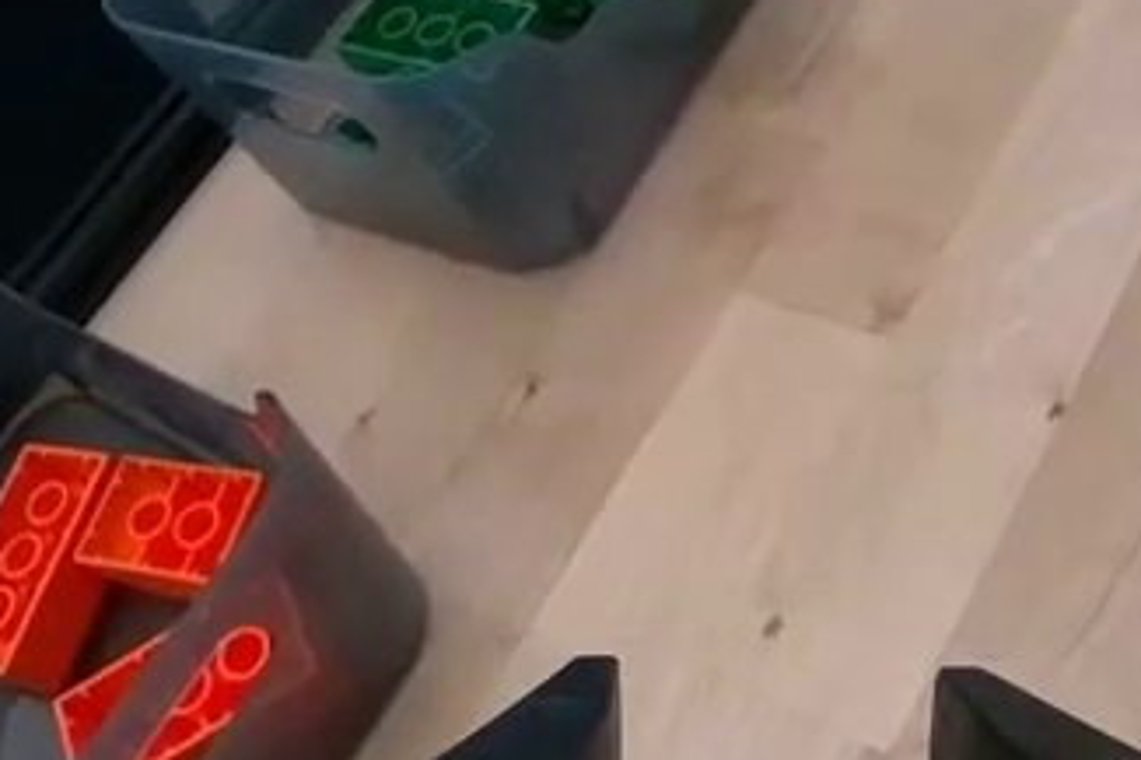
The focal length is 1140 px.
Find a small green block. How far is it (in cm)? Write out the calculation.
Position in the image: (425, 22)
Endpoints: (348, 28), (523, 28)
Apparent span = 523 - 348 = 175 px
Actual span ~ 5.7 cm
Depth = focal length * actual span / apparent span = 1140 * 5.7 / 175 = 37.1 cm
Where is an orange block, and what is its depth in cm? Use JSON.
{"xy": [19, 611], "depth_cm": 29.1}
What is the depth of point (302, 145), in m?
0.320
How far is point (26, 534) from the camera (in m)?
0.306
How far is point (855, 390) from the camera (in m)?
0.284
